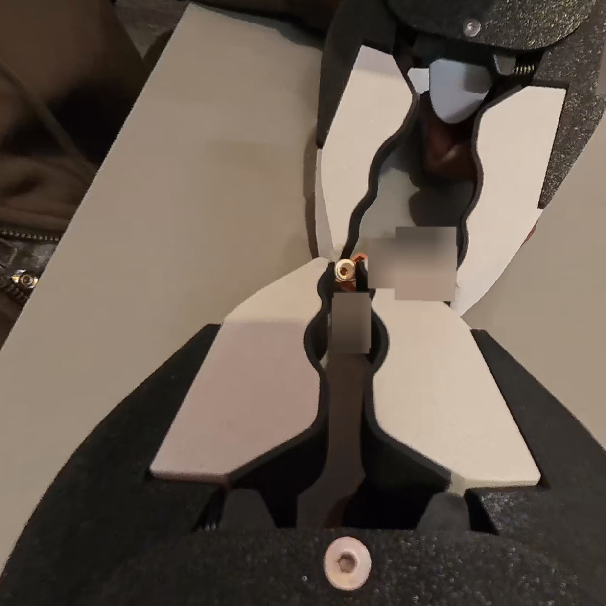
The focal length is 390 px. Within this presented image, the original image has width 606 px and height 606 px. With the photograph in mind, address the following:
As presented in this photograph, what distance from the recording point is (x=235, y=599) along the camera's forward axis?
0.049 meters

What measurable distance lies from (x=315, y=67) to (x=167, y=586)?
0.892 ft

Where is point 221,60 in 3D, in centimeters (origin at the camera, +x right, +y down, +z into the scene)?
(-4.8, -15.2, 24.7)

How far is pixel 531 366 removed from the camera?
16.8 centimetres

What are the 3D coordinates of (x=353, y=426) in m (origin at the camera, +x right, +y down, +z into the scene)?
(0.021, 0.049, 0.159)

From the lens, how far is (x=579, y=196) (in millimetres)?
209

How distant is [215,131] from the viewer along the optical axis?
0.222m

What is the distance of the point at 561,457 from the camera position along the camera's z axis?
0.210ft

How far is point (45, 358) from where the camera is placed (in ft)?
0.557

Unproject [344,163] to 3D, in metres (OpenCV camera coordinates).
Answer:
(0.017, -0.056, 0.152)

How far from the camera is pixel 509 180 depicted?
13.4 centimetres

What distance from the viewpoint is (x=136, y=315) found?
17.8cm

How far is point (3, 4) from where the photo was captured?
185 mm

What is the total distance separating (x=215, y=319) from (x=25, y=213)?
0.098m

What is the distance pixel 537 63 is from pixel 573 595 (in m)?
0.154

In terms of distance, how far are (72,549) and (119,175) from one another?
0.187 meters
